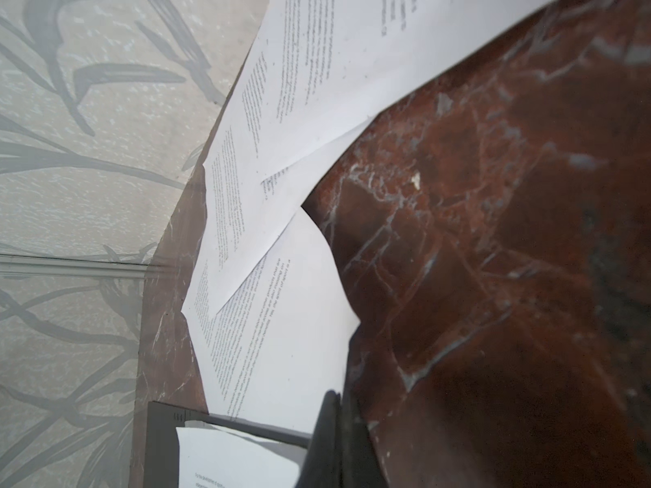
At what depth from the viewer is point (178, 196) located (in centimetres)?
54.3

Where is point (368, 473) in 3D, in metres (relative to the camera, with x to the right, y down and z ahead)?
(0.010, 0.047, 0.060)

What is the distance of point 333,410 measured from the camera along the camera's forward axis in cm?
8.1

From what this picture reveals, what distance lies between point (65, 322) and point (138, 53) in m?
0.640

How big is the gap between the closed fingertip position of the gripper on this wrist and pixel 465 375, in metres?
0.045

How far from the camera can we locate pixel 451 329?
3.68 inches

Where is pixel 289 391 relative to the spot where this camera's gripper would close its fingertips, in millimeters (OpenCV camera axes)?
(-24, 31, 71)

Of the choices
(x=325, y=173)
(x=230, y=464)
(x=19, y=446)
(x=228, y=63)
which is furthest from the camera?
(x=19, y=446)

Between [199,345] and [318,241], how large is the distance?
0.228 m

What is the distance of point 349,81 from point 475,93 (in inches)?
2.85

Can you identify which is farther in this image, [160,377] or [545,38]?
[160,377]

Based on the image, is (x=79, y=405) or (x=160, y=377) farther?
(x=79, y=405)

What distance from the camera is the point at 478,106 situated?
9.5 centimetres

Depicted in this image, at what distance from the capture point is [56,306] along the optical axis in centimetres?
66.3

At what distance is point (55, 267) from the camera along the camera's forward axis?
0.670 meters

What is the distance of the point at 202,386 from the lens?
0.286 meters

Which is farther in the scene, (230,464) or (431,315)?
(230,464)

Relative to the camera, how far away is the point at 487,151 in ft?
0.299

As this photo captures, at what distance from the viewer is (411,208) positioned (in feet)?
0.367

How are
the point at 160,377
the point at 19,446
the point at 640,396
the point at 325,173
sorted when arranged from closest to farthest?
the point at 640,396
the point at 325,173
the point at 160,377
the point at 19,446

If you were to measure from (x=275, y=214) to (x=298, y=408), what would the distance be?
0.118m

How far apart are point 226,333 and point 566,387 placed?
0.241 meters

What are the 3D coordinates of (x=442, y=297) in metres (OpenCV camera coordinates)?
(0.042, 0.018, 0.098)

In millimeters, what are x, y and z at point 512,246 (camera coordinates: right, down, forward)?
(58, 1, 82)

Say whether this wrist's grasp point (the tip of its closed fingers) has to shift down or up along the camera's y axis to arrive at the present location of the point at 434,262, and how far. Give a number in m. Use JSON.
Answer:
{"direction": "up", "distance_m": 0.045}

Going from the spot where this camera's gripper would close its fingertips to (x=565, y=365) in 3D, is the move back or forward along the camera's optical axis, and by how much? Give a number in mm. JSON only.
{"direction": "back", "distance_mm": 25}
